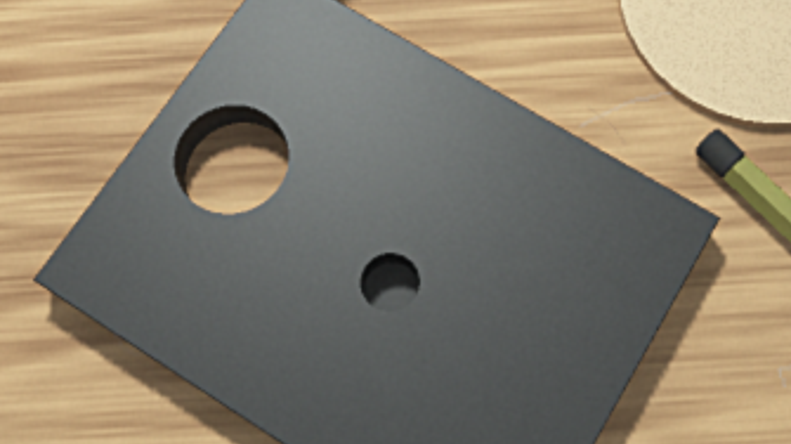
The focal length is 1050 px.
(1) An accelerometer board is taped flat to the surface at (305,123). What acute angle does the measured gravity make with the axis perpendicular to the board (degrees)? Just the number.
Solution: 0
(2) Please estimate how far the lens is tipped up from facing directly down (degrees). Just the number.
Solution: 16
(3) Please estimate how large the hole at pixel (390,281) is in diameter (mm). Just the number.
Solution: 16
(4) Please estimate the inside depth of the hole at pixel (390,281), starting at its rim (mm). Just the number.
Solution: 11
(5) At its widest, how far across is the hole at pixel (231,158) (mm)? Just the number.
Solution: 32
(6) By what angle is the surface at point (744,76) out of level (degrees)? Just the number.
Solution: 0
